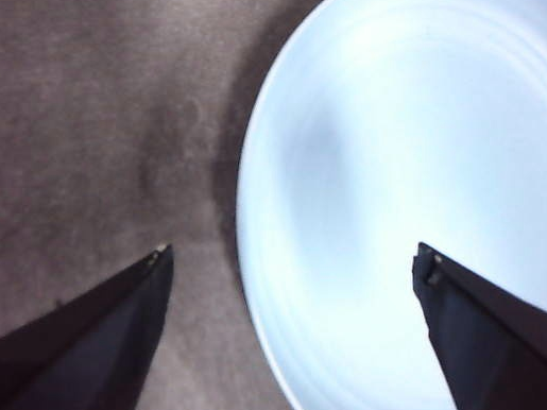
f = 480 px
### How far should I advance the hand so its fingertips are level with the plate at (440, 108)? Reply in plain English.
Ignoring sideways offset, the plate at (440, 108) is ahead of the fingertips along the approach axis by 9.6 centimetres.

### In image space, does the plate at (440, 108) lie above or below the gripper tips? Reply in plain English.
In the image, the plate at (440, 108) is above the gripper tips.

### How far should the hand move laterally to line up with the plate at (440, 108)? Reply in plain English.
To be in line with the plate at (440, 108), the fingertips should slide 6.5 centimetres to the right.

